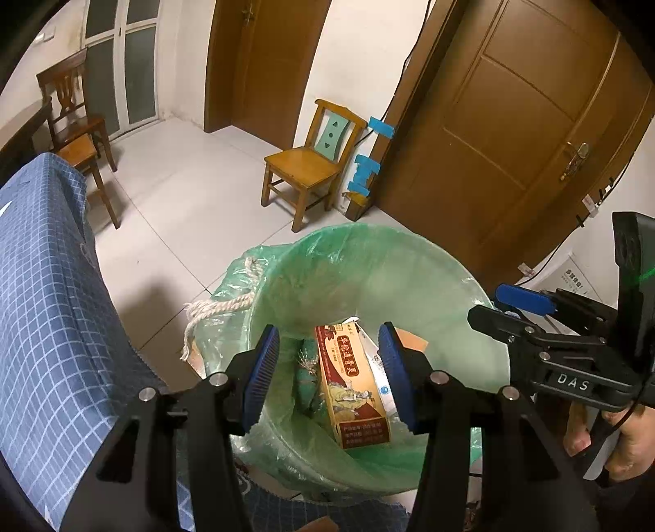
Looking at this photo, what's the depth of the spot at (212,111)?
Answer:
5.2 ft
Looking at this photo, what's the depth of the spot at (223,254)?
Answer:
3.6 ft
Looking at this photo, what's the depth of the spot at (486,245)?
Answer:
4.1 ft
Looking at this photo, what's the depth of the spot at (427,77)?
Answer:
2.7 ft
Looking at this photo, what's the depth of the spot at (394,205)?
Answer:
4.9 ft
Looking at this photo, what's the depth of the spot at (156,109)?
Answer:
5.2 ft
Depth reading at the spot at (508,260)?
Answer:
3.9 ft
